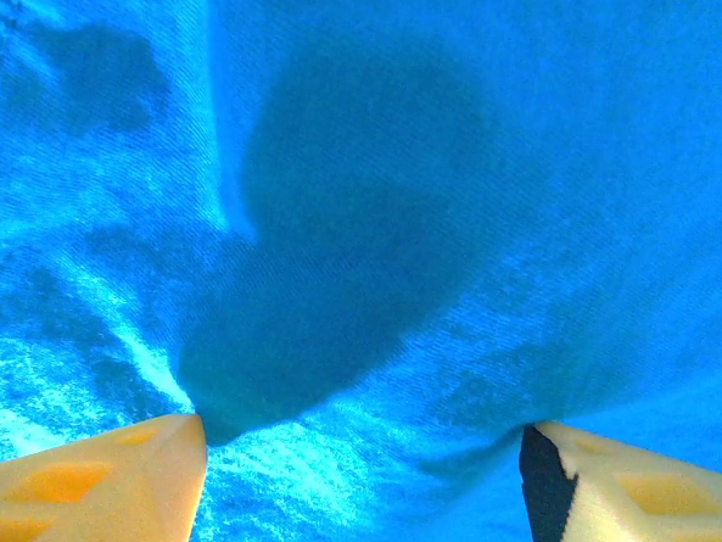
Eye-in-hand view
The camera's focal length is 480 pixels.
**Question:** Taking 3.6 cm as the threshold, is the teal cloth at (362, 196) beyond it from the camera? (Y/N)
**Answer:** Y

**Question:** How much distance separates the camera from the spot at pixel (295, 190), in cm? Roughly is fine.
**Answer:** Approximately 7 cm

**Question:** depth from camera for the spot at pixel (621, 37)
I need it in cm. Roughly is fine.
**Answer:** Approximately 7 cm

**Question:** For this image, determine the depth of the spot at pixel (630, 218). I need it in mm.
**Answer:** Approximately 79 mm

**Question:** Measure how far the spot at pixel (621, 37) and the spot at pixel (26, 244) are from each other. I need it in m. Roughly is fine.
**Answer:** Approximately 0.09 m

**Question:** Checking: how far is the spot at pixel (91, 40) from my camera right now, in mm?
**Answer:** Approximately 64 mm

